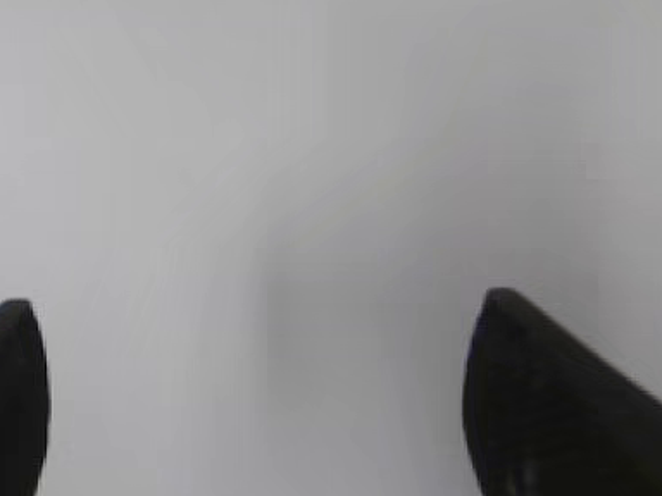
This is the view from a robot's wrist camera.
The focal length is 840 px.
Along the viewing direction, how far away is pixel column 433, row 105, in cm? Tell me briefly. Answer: The estimated depth of pixel column 433, row 105 from the camera is 27.3 cm.
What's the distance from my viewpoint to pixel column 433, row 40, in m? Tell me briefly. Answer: In camera coordinates, pixel column 433, row 40 has a depth of 0.270 m.
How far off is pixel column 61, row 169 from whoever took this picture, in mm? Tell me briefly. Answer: Seen from the camera, pixel column 61, row 169 lies at a depth of 260 mm.
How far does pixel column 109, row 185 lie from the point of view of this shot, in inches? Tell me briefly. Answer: From the viewpoint of this photo, pixel column 109, row 185 is 10.3 in away.
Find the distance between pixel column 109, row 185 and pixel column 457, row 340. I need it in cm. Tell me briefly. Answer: Between pixel column 109, row 185 and pixel column 457, row 340, the distance is 12.5 cm.
